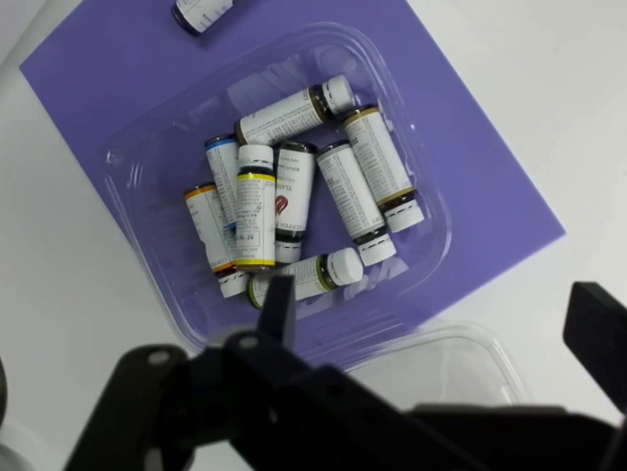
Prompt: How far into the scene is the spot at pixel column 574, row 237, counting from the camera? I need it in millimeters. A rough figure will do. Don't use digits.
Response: three hundred millimetres

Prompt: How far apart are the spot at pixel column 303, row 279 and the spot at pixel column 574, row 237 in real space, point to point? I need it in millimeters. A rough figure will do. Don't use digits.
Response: one hundred sixty-eight millimetres

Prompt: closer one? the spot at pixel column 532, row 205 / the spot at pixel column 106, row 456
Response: the spot at pixel column 106, row 456

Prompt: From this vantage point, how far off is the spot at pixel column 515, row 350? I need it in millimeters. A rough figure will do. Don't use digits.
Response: three hundred seventeen millimetres

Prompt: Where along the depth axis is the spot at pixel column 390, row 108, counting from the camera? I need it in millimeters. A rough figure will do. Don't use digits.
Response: three hundred twenty-four millimetres

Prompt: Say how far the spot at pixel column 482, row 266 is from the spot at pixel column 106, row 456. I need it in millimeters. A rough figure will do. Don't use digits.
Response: two hundred seventy-four millimetres

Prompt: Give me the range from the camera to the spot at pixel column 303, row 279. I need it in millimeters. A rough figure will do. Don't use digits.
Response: three hundred twenty millimetres

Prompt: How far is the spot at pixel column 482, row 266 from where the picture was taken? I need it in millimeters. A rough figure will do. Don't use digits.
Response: three hundred seventeen millimetres

